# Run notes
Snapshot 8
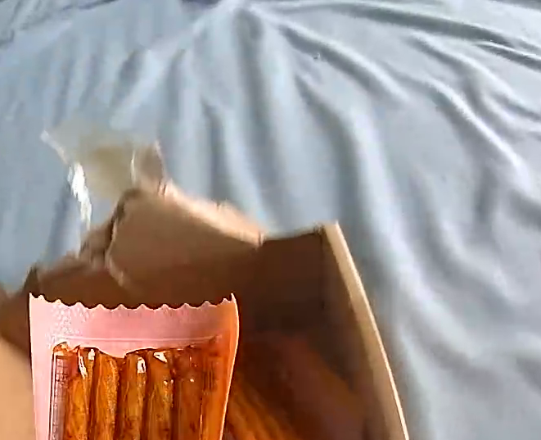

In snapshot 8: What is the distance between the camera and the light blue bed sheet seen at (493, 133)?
321 millimetres
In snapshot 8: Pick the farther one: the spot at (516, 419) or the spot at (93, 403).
the spot at (516, 419)
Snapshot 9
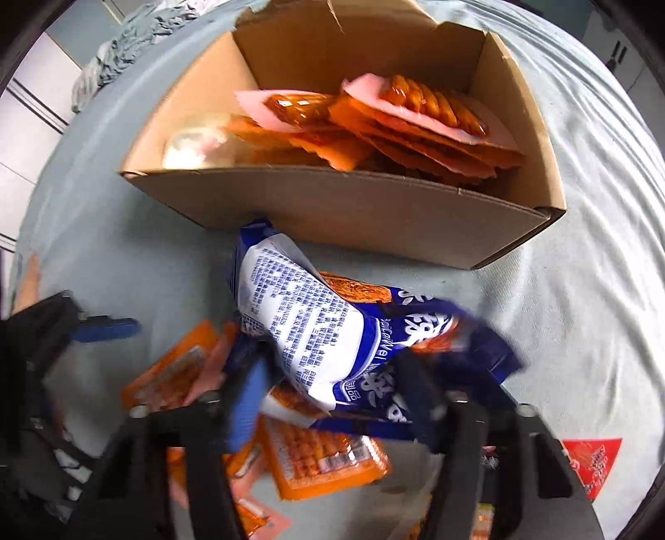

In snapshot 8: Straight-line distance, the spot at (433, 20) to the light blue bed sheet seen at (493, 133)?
142 millimetres
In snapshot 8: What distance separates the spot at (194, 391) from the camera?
109 millimetres
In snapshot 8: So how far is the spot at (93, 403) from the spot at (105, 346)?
15 millimetres
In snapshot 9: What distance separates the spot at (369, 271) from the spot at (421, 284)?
40 millimetres
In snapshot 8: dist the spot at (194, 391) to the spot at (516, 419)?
180 millimetres
